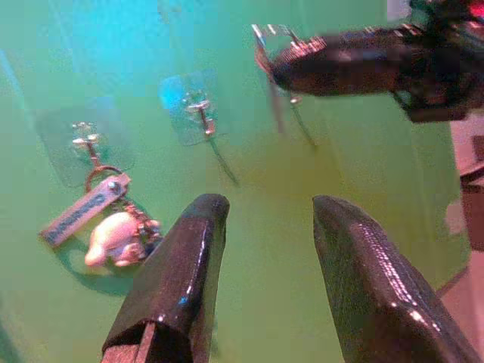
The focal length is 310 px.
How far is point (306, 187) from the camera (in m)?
0.308
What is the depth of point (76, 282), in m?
0.224
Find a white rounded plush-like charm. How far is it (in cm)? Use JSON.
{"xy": [115, 238], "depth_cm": 21.1}
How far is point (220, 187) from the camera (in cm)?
27.0
